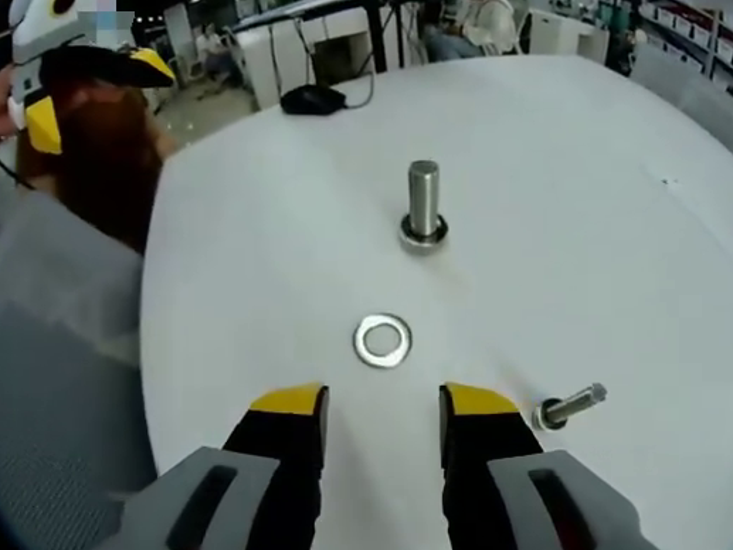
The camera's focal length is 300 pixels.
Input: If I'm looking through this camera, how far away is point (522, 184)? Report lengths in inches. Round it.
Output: 10 in
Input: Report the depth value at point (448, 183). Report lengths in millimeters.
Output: 261 mm
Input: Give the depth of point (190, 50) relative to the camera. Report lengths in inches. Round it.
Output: 120 in
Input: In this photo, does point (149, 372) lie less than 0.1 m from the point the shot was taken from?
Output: no
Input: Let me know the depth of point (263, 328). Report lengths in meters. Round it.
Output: 0.20 m
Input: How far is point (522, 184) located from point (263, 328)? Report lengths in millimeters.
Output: 255 mm
